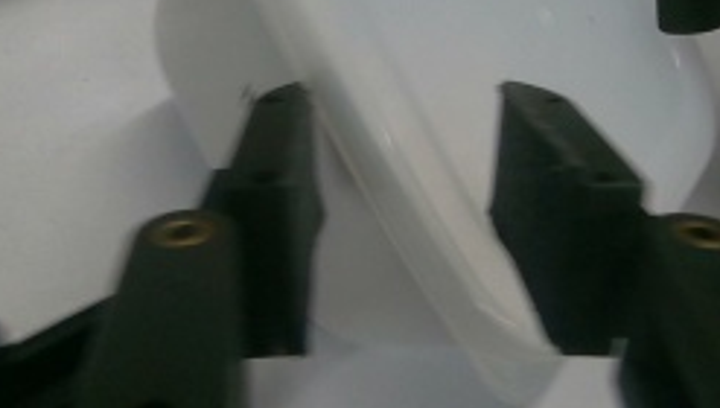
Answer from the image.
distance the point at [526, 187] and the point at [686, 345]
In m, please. 0.036 m
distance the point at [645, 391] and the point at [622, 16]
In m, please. 0.125 m
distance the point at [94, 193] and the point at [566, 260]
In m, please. 0.116 m
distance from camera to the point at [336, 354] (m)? 0.159 m
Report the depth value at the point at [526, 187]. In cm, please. 9.4 cm
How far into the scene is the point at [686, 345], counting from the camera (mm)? 63 mm
